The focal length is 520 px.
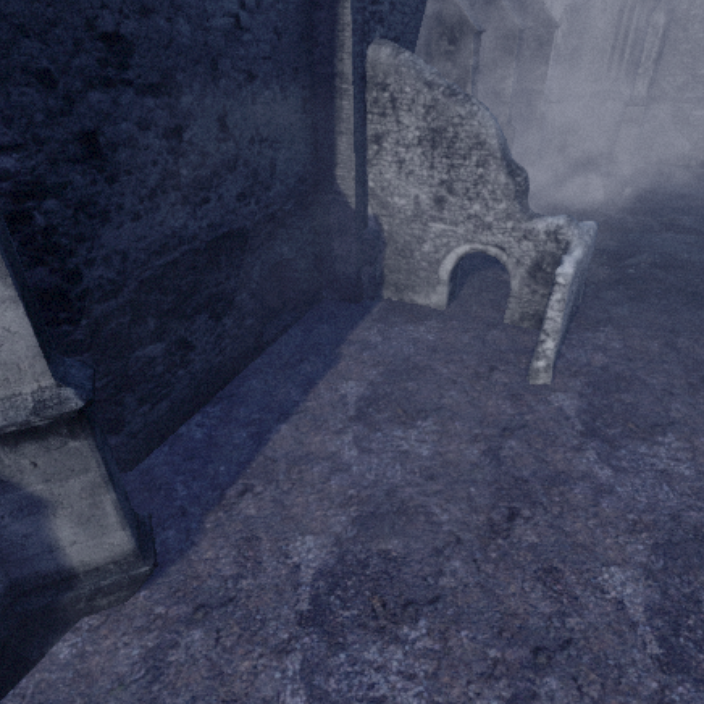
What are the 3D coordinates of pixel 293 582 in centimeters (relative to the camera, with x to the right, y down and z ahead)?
(-63, 248, 531)

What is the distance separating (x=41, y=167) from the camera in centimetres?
519

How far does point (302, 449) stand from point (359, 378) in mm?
1996

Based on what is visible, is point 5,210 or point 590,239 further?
point 590,239

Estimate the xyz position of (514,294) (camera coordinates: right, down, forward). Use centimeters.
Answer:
(308, -103, 1005)

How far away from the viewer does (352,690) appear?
14.2 ft

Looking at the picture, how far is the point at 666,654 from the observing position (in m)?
4.54

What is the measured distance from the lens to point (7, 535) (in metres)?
4.42

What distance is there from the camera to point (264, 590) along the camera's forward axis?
206 inches

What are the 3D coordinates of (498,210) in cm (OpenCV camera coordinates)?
(260, -246, 956)

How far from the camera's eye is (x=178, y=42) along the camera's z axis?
6533mm

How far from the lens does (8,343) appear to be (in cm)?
389

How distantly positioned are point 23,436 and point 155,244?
3.29 metres

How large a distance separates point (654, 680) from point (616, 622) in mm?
564

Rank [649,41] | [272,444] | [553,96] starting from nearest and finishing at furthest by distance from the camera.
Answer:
1. [272,444]
2. [649,41]
3. [553,96]

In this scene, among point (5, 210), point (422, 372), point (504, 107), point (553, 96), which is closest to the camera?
point (5, 210)

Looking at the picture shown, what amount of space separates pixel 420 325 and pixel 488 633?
21.3 feet

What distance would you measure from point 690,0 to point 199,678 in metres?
25.1

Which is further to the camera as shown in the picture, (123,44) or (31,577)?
(123,44)

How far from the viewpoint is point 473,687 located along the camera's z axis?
170 inches

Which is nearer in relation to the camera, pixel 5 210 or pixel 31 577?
pixel 31 577

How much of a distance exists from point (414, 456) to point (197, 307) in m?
3.79

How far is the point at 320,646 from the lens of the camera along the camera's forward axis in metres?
4.68
